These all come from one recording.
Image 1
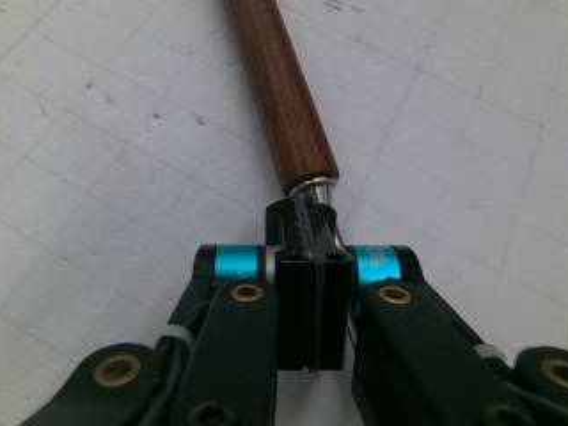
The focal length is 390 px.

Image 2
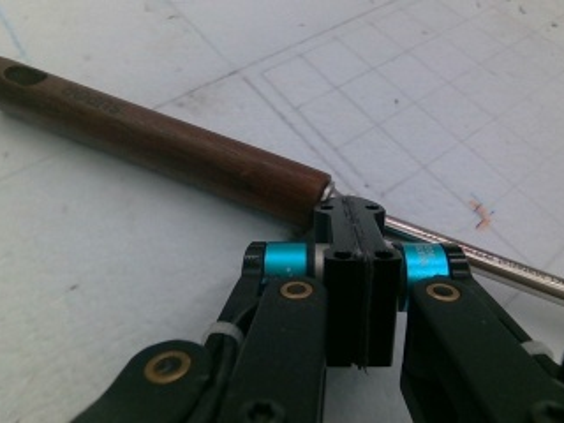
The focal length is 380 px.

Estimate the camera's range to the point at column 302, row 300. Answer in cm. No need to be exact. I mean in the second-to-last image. 8
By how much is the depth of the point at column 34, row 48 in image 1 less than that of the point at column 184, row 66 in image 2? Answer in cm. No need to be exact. 3
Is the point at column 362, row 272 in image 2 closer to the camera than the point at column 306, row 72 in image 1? Yep
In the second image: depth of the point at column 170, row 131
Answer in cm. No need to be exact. 12
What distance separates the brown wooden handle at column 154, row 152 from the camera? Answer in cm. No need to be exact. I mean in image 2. 12
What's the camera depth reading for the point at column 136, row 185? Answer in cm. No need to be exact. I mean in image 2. 13
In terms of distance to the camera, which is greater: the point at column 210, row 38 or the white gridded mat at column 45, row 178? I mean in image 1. point at column 210, row 38
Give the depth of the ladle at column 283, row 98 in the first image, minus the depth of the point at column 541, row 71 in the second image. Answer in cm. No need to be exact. -6
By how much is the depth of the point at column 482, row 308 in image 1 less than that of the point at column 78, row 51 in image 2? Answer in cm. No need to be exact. 5
